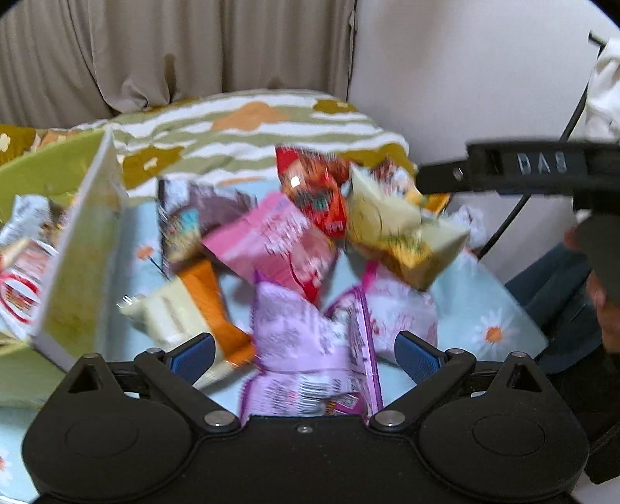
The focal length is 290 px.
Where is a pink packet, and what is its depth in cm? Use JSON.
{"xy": [274, 240], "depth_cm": 24.3}
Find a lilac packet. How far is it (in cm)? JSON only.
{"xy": [317, 363], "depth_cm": 17.1}
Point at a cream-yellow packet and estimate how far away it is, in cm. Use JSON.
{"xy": [416, 245], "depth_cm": 22.9}
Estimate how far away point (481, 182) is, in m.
0.10
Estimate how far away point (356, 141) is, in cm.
87.9
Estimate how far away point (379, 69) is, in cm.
105.5
